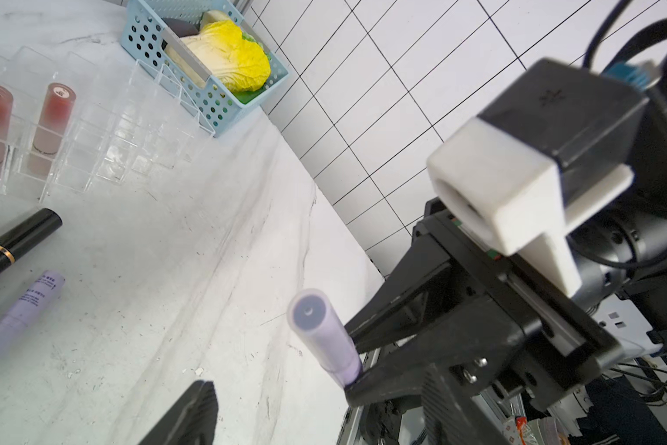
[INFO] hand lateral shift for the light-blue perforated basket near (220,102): 13 centimeters left
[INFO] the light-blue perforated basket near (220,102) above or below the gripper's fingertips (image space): above
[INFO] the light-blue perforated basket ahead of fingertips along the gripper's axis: 43 centimeters
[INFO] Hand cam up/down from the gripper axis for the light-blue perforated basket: up
